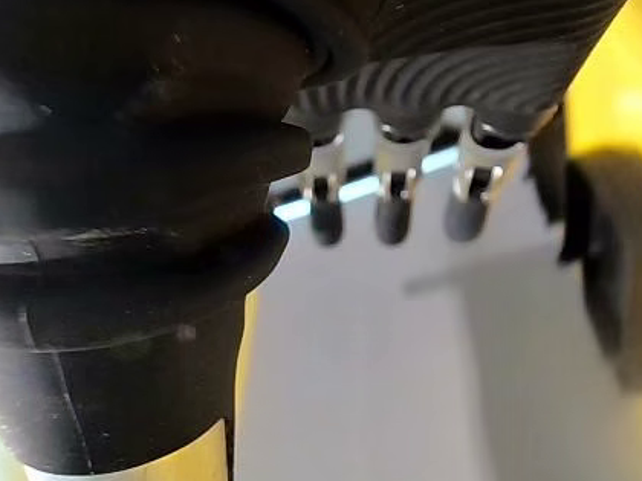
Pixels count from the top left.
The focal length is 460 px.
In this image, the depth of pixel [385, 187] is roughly 19 centimeters.
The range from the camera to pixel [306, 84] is 8 centimeters.
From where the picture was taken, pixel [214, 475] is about 8 centimeters away.
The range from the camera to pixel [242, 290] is 7 centimeters.
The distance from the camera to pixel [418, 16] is 8 centimeters.
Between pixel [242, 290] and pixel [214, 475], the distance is 4 centimeters.
